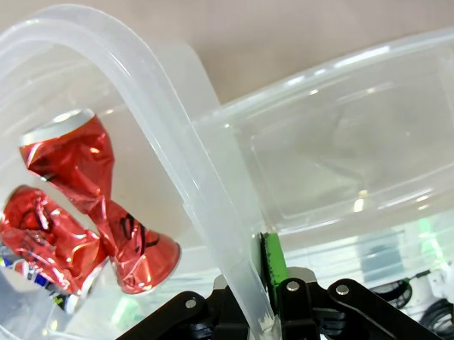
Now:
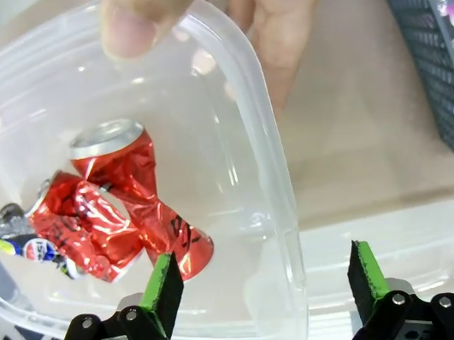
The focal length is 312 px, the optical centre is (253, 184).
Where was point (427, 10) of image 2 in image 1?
out of view
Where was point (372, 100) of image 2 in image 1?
out of view
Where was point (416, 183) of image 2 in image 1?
[387, 25]
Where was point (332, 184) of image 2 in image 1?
[281, 35]
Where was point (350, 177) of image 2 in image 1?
[300, 23]
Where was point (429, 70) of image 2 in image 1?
out of view
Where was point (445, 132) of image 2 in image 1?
out of view
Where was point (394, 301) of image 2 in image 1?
on the gripper
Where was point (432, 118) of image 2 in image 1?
out of view
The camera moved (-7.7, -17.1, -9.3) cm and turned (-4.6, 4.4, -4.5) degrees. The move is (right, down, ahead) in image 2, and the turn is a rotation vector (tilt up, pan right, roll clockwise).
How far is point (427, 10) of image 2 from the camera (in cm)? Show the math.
Same point in image 1: out of view, so can't triangulate
Estimated depth ≈ 19.0 cm
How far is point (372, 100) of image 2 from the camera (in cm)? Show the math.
Same point in image 1: out of view, so can't triangulate
Estimated depth ≈ 31.7 cm
